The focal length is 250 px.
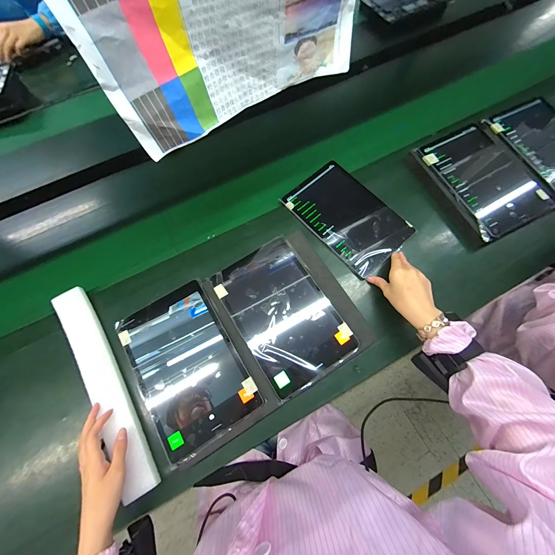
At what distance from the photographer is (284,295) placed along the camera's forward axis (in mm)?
467

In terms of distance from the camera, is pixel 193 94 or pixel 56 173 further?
pixel 56 173

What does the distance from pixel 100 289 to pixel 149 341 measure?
0.178 m

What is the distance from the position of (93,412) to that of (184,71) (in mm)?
502

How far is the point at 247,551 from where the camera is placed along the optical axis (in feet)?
0.745

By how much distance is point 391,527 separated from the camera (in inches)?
8.50

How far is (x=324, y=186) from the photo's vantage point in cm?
58.5

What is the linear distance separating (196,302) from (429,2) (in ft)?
3.830

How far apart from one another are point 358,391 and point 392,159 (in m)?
1.036

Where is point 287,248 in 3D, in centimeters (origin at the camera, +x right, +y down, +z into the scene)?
(2.1, -5.8, 50.2)

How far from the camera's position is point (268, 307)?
18.03 inches

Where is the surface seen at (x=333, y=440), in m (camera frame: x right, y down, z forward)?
(0.113, 0.329, 0.500)

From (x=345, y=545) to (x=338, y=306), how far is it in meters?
0.316

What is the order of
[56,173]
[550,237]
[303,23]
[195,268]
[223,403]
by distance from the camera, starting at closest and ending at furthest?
1. [303,23]
2. [223,403]
3. [195,268]
4. [550,237]
5. [56,173]

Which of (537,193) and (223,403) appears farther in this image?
(537,193)

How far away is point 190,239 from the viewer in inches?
21.89

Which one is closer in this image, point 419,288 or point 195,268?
point 419,288

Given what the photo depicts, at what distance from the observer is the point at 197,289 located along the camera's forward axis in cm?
48.0

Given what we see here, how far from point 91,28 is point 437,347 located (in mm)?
517

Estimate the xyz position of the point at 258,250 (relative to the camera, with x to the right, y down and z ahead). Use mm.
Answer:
(-39, -55, 497)

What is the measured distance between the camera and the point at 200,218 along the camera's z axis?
1.900 feet

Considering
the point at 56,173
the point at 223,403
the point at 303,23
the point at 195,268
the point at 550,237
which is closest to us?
the point at 303,23

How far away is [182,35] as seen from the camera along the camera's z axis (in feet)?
0.795
